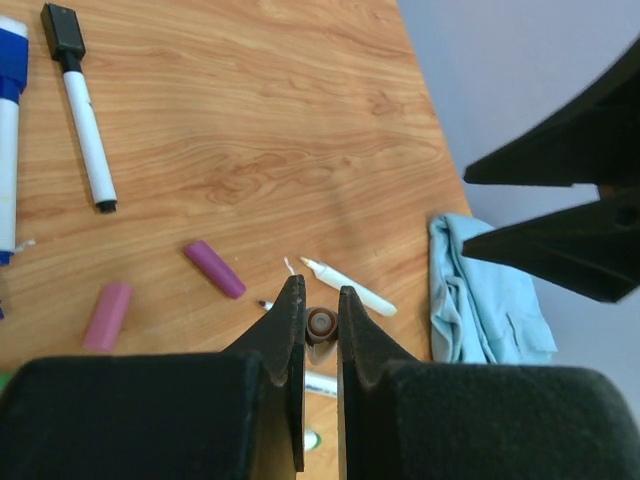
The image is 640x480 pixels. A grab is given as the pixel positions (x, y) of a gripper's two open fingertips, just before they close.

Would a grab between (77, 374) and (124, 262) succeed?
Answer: Yes

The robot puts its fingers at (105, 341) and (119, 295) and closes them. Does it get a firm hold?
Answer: No

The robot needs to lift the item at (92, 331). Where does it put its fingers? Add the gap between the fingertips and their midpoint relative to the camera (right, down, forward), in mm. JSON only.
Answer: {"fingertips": [[92, 402], [121, 241]], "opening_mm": 75, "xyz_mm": [-102, 34, 180]}

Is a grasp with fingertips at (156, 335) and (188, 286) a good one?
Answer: No

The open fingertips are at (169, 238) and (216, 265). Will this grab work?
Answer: No

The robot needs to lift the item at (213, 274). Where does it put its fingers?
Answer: [[196, 292], [228, 251]]

